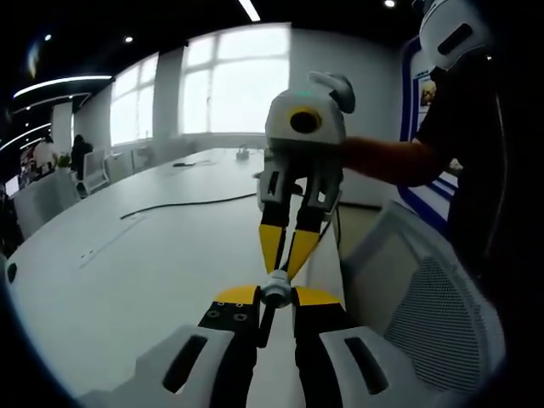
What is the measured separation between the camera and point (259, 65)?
1957mm

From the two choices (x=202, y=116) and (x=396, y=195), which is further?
(x=202, y=116)

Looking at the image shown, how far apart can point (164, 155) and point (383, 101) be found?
142.65 inches

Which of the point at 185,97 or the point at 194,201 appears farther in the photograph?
the point at 185,97

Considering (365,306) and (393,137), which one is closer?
(365,306)

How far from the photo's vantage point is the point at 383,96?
1.764 meters

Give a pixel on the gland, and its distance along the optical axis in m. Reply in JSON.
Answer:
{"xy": [274, 286], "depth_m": 0.113}

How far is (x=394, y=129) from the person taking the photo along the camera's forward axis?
74.86 inches

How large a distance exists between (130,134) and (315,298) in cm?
444.3

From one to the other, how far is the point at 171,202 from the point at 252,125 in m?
2.082

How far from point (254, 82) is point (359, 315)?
8.809 ft

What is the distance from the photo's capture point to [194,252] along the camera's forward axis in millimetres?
358

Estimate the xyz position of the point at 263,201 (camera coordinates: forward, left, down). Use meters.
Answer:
(0.172, 0.012, -0.004)

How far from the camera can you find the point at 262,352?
0.179 metres

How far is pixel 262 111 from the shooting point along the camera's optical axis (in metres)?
2.236

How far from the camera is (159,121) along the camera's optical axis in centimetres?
253.1

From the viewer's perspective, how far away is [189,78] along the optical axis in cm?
217.2

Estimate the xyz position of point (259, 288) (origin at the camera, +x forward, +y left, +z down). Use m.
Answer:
(0.114, 0.011, 0.057)
